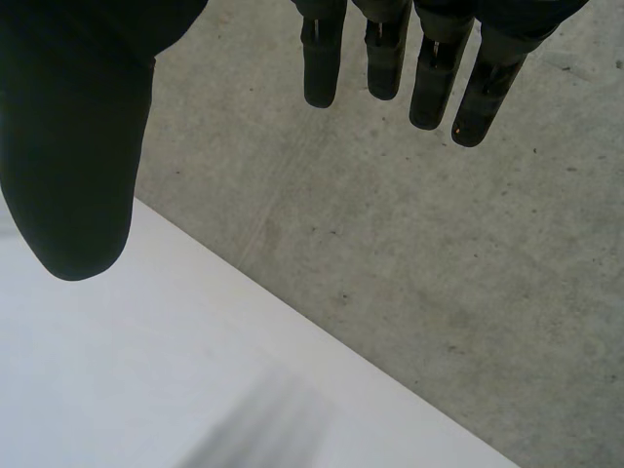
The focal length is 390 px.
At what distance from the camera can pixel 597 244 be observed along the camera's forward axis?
56.7 centimetres

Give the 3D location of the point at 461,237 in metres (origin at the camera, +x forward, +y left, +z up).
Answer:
(0.627, -0.250, -0.011)

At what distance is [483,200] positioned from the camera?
61.1 cm

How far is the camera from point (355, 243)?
0.685m

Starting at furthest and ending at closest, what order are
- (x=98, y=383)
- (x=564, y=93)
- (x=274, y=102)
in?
(x=274, y=102) → (x=564, y=93) → (x=98, y=383)

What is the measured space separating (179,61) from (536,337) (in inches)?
32.12

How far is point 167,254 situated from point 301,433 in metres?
0.382

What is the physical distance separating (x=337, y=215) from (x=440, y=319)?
25.0 centimetres

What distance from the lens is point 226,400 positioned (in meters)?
0.438

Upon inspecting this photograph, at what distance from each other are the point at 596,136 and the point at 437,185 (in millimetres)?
230

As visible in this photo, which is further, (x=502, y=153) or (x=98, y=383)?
(x=502, y=153)

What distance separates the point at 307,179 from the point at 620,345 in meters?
0.555

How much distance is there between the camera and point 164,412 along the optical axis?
0.381m

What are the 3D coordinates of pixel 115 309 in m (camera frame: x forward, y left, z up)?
(0.482, 0.243, -0.099)

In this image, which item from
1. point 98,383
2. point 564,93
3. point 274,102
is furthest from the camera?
point 274,102

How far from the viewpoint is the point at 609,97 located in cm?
54.3

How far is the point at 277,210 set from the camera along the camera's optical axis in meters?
0.728

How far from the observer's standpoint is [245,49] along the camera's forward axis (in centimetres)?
71.3

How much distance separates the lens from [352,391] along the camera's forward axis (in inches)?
23.07

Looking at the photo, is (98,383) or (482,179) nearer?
(98,383)

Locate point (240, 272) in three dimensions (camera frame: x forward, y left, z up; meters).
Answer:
(0.762, 0.135, -0.082)

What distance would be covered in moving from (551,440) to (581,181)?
41.5 cm

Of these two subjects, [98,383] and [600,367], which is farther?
[600,367]
